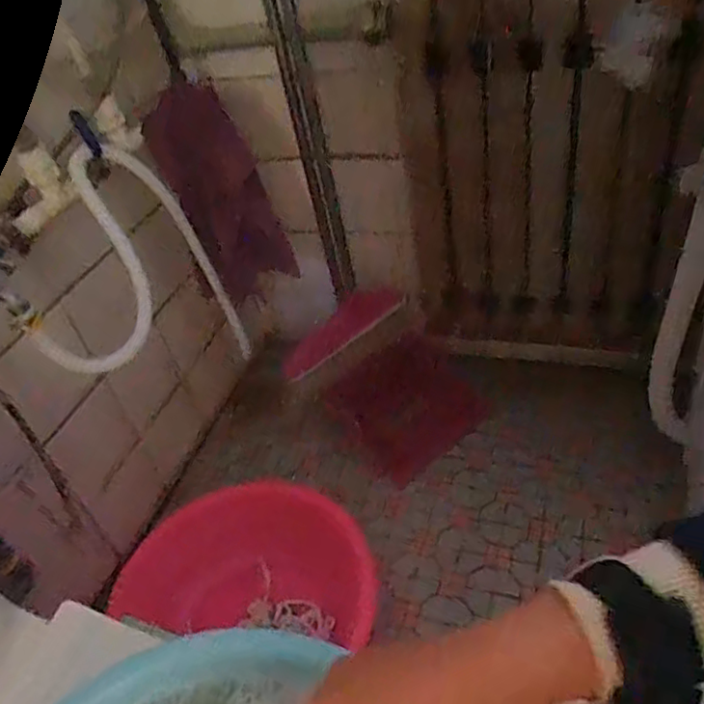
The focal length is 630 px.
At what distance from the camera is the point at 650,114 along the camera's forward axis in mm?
481

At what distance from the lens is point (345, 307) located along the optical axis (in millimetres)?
1155

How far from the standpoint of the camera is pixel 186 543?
99.3 centimetres

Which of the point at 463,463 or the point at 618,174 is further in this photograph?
the point at 463,463

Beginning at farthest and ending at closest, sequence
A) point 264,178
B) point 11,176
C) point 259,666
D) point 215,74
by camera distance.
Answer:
point 264,178, point 215,74, point 11,176, point 259,666

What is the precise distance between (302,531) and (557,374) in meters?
0.50

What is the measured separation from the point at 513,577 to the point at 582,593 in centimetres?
72.3

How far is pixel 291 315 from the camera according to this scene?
3.885ft

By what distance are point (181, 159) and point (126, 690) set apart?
85.1cm

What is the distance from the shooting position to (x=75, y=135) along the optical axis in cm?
76.5

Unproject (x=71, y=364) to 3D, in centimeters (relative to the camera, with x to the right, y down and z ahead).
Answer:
(-32.3, 1.4, 73.3)

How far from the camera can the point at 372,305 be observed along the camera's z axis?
3.731ft

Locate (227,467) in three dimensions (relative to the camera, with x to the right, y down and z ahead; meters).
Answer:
(-0.236, 0.218, 1.202)

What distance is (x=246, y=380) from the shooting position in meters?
1.17

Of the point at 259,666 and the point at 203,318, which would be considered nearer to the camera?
the point at 259,666

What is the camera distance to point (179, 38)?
3.051ft

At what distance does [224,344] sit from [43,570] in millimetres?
453

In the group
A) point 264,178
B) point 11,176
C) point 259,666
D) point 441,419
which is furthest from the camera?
point 441,419

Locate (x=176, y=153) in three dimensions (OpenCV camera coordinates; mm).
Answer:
(-296, -334, 1069)

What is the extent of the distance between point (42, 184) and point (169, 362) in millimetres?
401

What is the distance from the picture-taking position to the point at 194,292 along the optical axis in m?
1.06

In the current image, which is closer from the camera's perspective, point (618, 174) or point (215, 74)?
point (618, 174)

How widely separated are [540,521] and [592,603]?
30.56 inches
